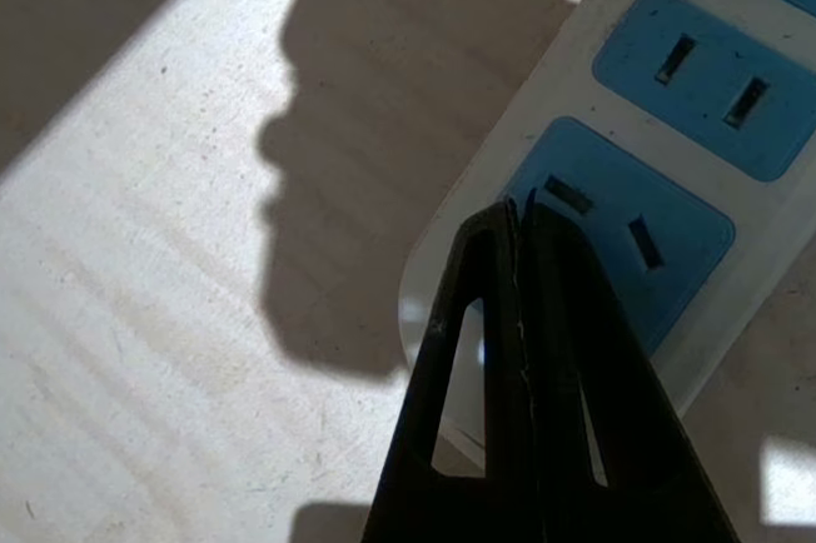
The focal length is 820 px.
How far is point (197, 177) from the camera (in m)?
0.19
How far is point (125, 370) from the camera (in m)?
0.19
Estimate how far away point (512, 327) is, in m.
0.10
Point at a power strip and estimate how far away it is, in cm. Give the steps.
Pixel: (711, 78)
Edges: (531, 77), (792, 260)
Size in pixels = sqrt((792 - 531)^2 + (260 - 77)^2) = 319 px
Actual size: about 5.0 cm
Depth = focal length * actual size / size in pixels = 820 * 5.0 / 319 = 12.9 cm
